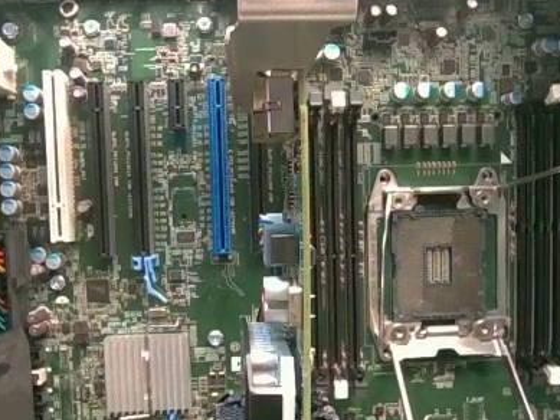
Question: how far apart the small heat sink at [147, 371] and the motherboard at [176, 200]
(in millimeters) Return JSON.
Answer: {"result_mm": 92}

Question: What distance is there between point [69, 82] and the empty CPU socket at [442, 263] in millimeters? Return JSON.
Answer: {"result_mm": 219}

Question: Distance of the empty CPU socket at [442, 263] from the lens in millimeters? Return JSON.
Answer: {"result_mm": 311}

Question: From point [467, 263], how far is point [192, 48] in millimeters? Return JSON.
Answer: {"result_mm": 186}

Question: Where along the depth axis is the small heat sink at [147, 371], counting from the camera in millimeters? Return JSON.
Answer: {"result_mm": 292}

Question: Given 200 millimeters, is the motherboard at [176, 200] nearer the camera than that? Return JSON.
Answer: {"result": false}

Question: Does point [6, 0] sit beyond the 400 millimeters mark from the camera? Return JSON.
Answer: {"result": false}

